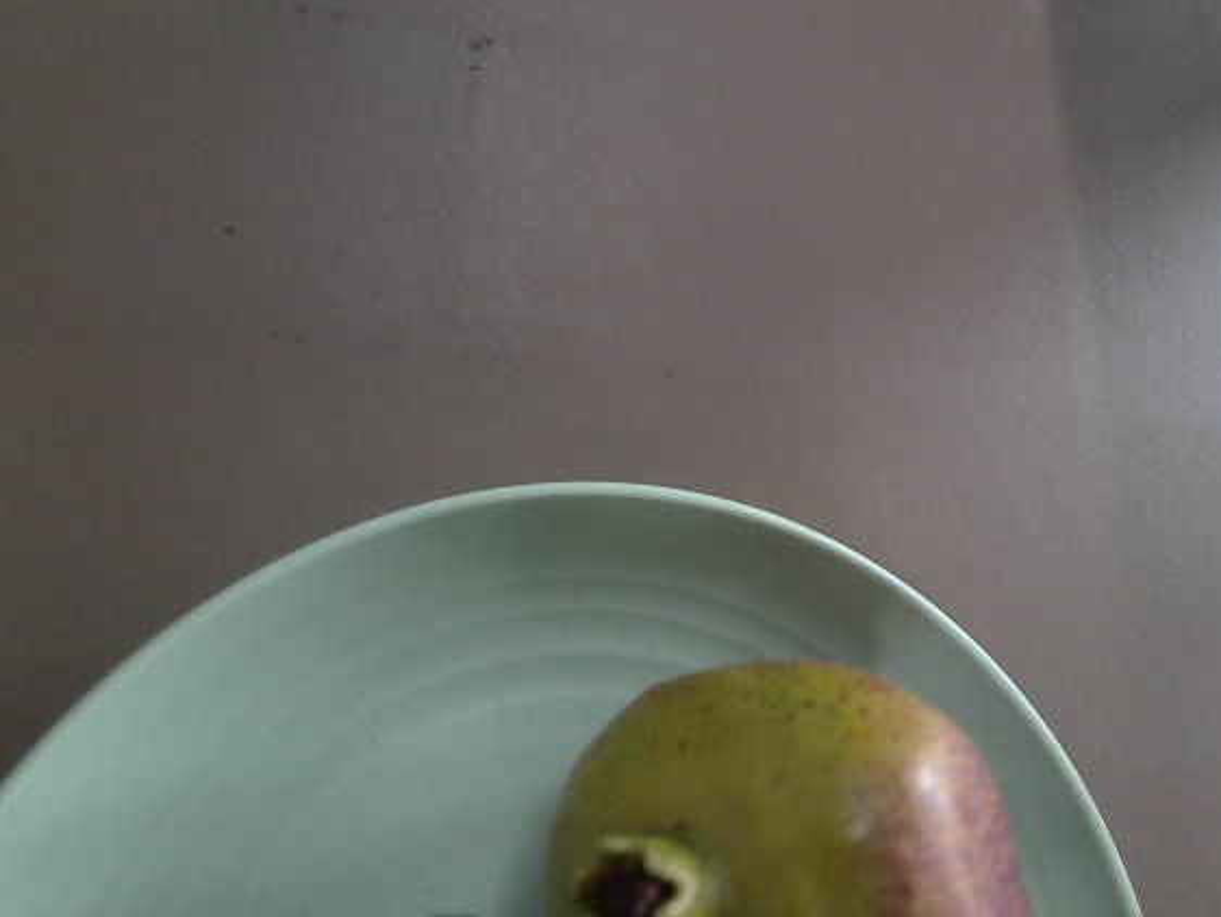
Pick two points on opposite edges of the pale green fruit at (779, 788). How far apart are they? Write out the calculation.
Physical size ≈ 7.1 cm
Opposite edges: (565, 788), (996, 788)
Size in the image = 996 − 565 = 431 px
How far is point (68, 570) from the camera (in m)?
0.190
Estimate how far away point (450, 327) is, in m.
0.223
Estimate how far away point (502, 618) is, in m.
0.199
